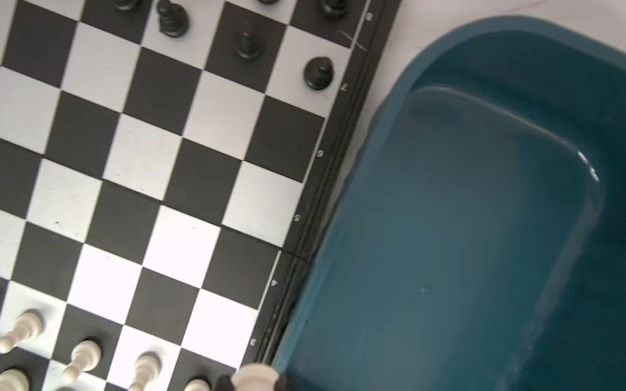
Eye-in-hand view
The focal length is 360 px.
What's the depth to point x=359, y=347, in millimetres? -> Depth: 233 mm.
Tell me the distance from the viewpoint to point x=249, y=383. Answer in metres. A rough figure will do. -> Its depth is about 0.10 m.
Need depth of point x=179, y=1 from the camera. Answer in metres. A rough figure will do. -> 0.18 m.
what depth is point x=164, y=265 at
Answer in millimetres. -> That's 194 mm.
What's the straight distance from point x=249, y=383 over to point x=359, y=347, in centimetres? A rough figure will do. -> I get 15 cm.
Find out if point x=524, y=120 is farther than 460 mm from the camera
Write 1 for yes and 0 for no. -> 0
